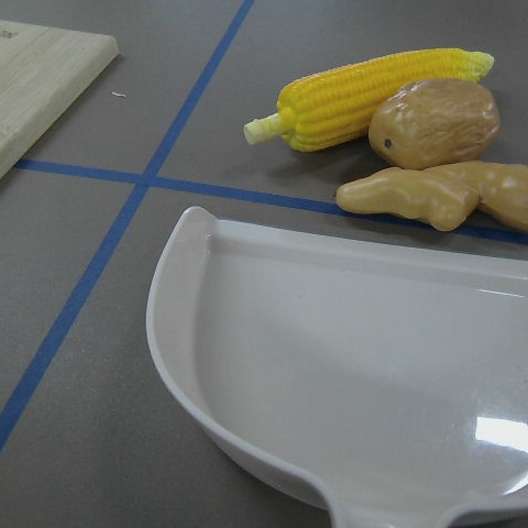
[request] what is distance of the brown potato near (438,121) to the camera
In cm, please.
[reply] From where the picture was taken, the brown potato near (438,121) is about 31.3 centimetres away.
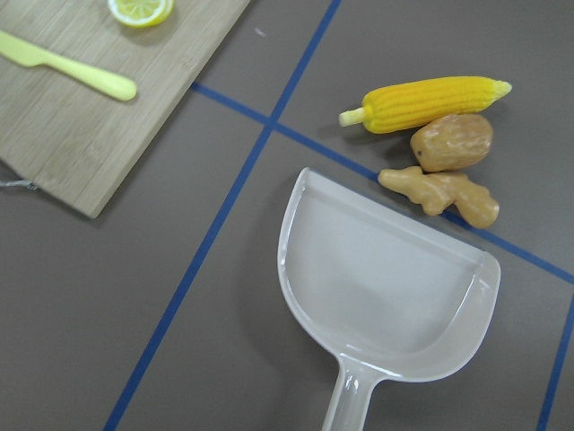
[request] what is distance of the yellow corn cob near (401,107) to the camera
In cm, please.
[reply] From where the picture was taken, the yellow corn cob near (401,107) is about 43.3 centimetres away.
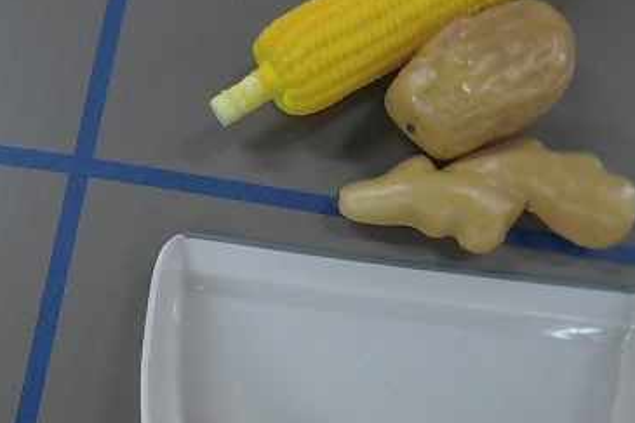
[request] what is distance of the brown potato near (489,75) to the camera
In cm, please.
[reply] From where the picture was taken, the brown potato near (489,75) is about 35.4 centimetres away.
